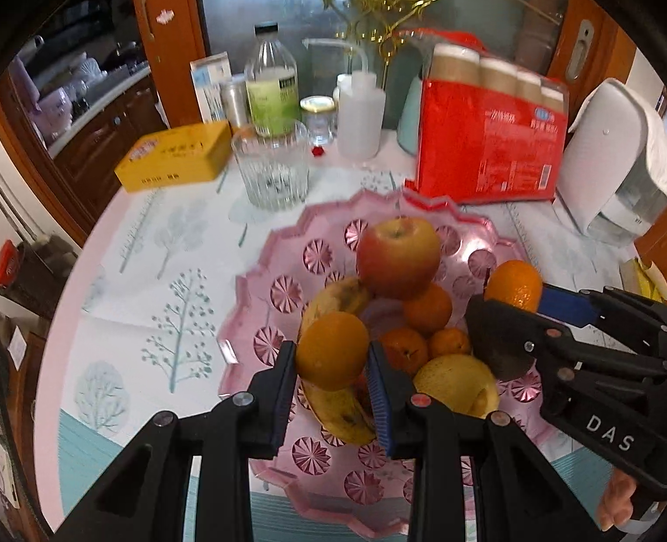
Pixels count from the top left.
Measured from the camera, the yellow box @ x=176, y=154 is 30 cm away.
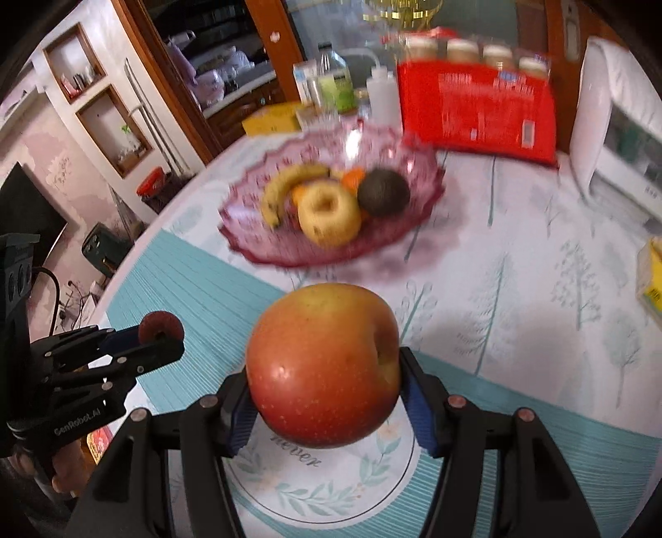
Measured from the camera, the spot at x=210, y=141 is 107 cm away.
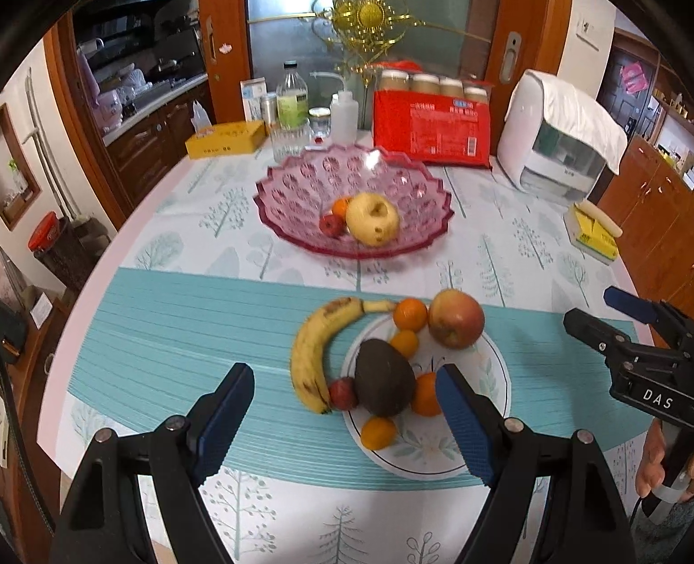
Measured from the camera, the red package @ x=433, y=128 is 48 cm away.
